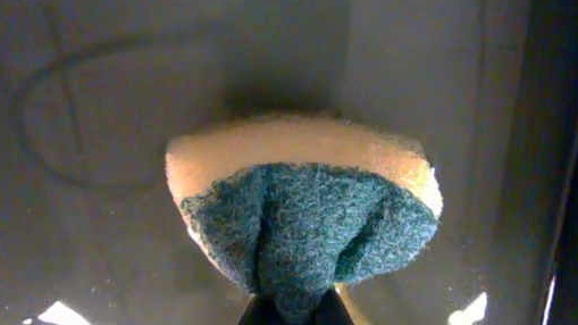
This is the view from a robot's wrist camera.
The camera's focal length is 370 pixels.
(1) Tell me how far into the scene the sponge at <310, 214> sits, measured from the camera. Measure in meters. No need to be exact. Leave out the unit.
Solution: 0.08
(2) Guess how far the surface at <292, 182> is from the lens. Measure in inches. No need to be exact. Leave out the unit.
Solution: 3
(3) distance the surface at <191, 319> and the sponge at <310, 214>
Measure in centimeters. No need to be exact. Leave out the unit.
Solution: 5
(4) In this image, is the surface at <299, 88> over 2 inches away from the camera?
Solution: Yes.
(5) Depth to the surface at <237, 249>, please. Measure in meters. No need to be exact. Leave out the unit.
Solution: 0.08
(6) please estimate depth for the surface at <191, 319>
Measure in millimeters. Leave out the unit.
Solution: 103
